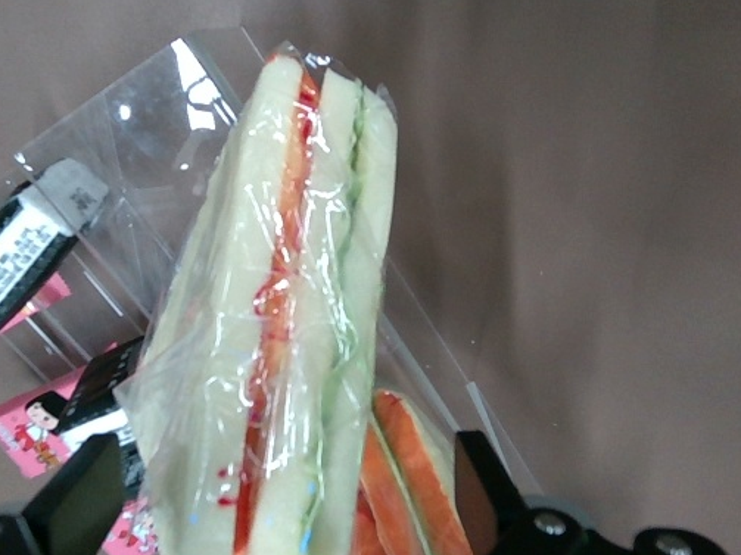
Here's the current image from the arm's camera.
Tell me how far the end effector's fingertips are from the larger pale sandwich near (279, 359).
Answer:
2.9 cm
